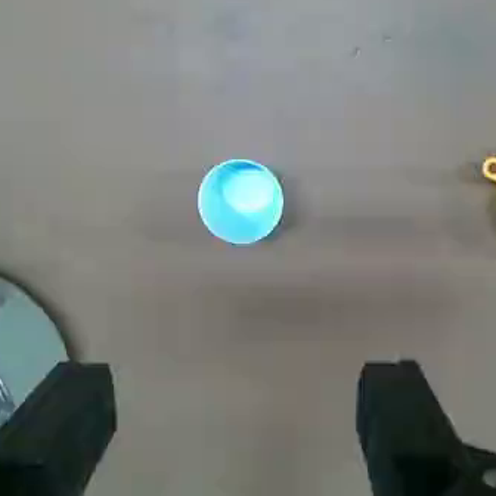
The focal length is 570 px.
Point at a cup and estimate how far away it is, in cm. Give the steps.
Position in the image: (241, 201)
Edges: (241, 160), (241, 244)
Apparent size = 244 - 160 = 84 px
Physical size ≈ 8.3 cm
Depth = focal length · physical size / apparent size = 570 · 8.3 / 84 = 56.3 cm
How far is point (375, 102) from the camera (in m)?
0.575
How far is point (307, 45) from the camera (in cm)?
56.9
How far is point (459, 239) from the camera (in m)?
0.593
